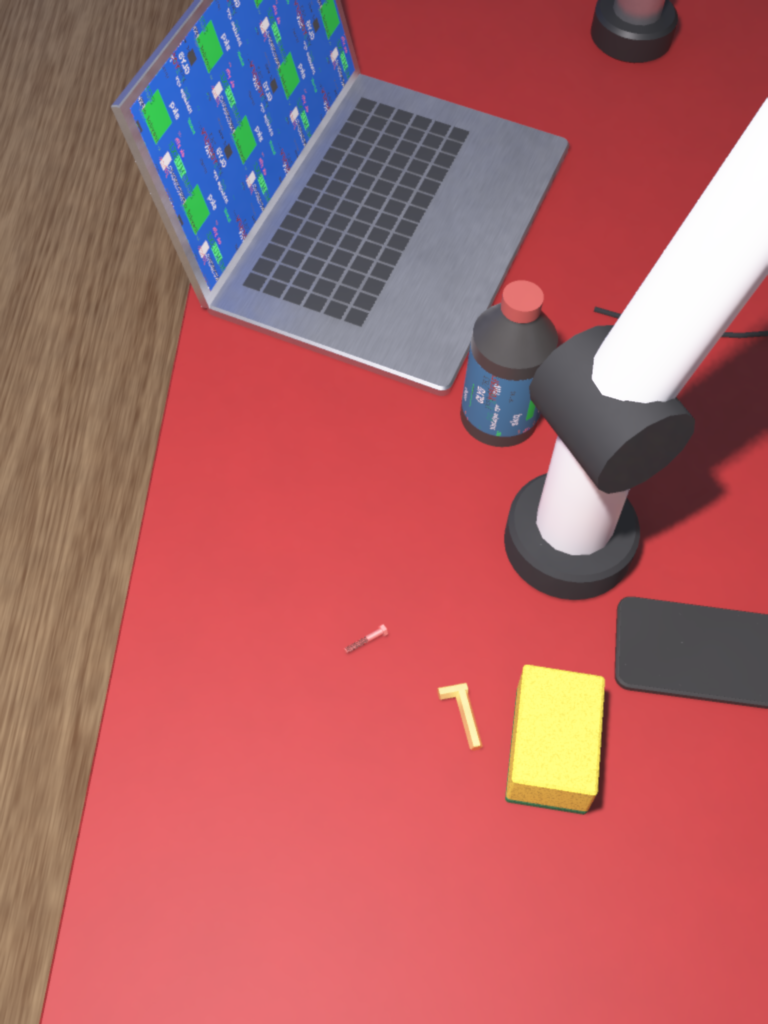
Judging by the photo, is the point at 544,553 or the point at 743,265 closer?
the point at 743,265

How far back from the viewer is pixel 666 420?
83.9 centimetres

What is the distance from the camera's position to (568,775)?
0.887 metres

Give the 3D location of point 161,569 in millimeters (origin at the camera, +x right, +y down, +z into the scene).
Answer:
(-168, 43, 1004)

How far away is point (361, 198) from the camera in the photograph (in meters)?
1.204

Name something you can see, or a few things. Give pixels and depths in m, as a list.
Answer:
- bolt (366, 639): 0.974 m
- hex key (464, 712): 0.944 m

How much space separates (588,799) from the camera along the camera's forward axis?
0.890m

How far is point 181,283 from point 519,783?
144.2 centimetres

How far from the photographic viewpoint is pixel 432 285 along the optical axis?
1.153 metres

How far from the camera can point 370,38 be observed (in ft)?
4.406

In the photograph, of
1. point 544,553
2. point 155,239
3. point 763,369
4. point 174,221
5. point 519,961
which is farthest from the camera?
point 155,239

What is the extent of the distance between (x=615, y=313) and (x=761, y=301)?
135 mm

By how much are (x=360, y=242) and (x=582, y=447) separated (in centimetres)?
40.0

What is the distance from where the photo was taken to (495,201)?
1211 mm

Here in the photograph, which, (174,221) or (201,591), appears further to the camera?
(174,221)

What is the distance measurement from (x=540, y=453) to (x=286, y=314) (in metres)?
0.246

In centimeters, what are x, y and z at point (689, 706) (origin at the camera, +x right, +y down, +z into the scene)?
(22.1, 14.1, 96.4)

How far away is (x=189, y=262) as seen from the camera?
109.2 cm
